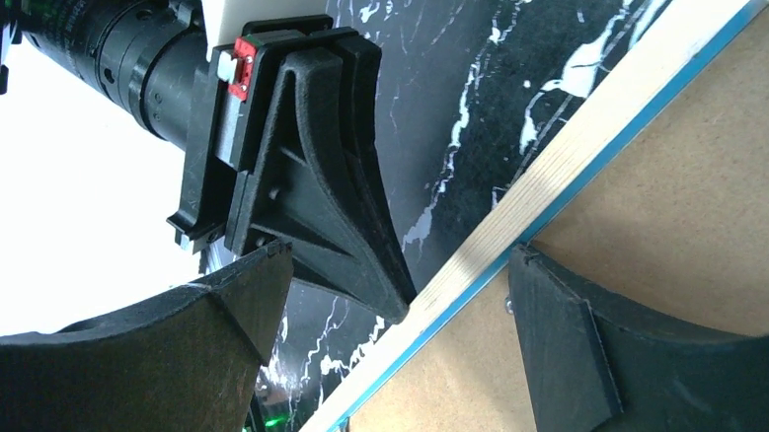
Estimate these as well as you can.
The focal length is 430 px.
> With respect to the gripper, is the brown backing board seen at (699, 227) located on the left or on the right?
Right
